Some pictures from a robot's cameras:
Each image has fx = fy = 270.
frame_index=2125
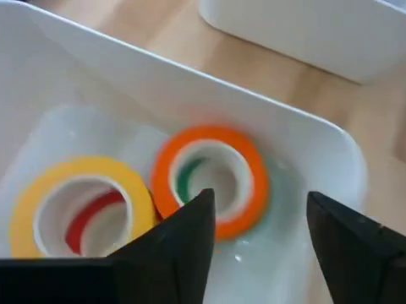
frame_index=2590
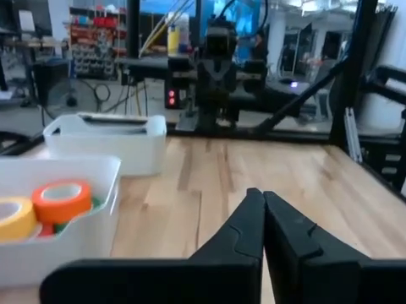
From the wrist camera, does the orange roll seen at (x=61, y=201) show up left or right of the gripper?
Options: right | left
left
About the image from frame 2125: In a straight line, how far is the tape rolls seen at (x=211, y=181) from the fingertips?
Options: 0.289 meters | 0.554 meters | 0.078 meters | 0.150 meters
0.078 meters
